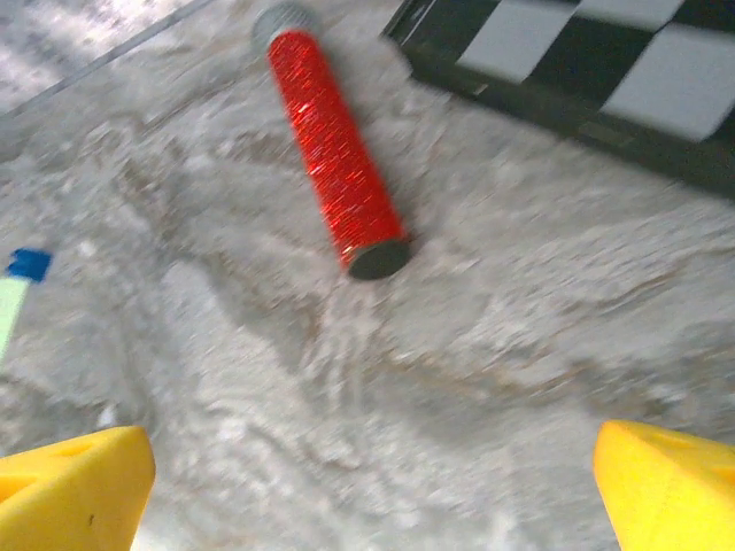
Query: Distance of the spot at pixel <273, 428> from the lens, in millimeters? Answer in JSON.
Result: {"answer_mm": 268}
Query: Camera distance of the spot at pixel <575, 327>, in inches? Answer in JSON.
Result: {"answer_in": 8.0}
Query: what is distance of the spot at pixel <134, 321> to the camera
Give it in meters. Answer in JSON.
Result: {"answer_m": 0.365}
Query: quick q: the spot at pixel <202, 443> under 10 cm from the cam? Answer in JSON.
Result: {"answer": false}
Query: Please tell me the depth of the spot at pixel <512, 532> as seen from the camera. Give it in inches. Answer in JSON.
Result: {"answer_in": 7.6}
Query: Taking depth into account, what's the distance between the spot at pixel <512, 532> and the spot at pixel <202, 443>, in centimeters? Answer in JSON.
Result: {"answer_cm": 19.8}
